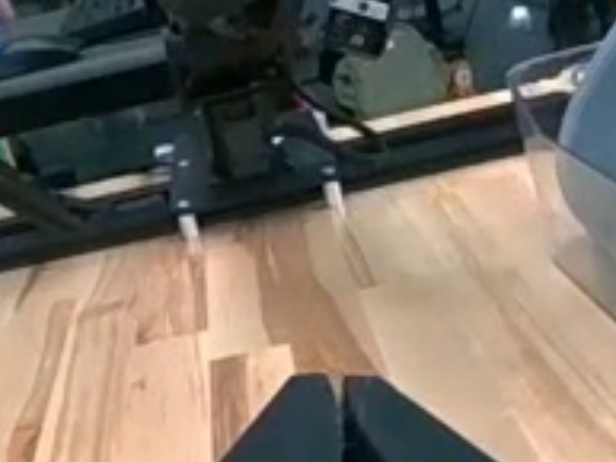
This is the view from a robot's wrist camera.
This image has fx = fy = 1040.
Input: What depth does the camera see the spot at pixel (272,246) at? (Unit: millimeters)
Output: about 707 mm
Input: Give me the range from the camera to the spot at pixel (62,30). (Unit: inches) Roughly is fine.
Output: about 49 in
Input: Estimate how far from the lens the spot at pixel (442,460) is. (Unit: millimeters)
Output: about 83 mm
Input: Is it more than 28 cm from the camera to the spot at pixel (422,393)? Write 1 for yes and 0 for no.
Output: 1
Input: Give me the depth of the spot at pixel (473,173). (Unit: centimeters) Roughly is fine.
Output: about 76 cm
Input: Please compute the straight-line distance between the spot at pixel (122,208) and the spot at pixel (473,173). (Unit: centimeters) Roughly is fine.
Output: about 26 cm
